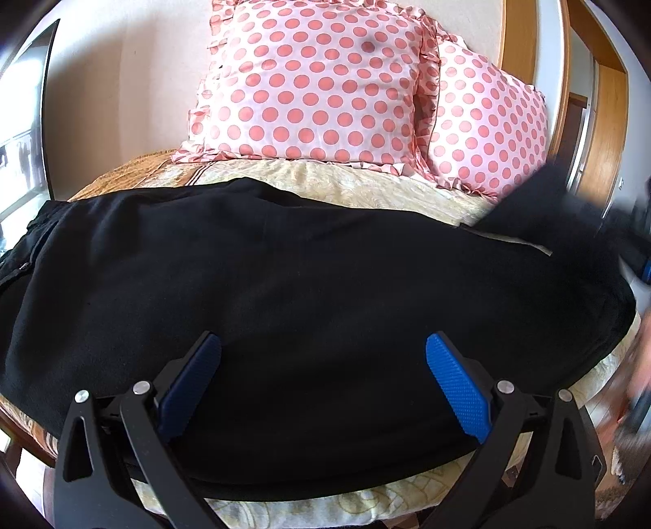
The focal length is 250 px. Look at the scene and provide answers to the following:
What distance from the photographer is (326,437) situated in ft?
0.274

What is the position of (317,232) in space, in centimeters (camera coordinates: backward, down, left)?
(-18.6, -2.5, 0.6)

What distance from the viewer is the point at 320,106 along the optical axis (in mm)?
379

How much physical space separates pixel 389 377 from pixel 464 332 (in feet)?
0.197

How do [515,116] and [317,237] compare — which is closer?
[317,237]

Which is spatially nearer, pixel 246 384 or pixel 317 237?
pixel 246 384

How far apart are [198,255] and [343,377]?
0.381ft

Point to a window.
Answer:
(20,143)

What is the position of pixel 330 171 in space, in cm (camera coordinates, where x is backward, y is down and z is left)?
(-38.5, -15.2, -1.0)

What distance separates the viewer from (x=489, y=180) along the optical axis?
0.450 m

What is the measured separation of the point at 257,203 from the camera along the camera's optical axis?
0.654 feet

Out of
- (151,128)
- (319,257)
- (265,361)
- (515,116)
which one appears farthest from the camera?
(151,128)

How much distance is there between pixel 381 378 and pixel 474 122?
0.550m

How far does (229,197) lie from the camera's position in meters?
0.196

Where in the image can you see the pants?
(541, 204)

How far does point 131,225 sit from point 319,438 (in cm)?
19.7

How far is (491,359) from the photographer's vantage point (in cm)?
11.9

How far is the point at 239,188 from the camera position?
0.218 meters

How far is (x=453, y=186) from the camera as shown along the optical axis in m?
0.451
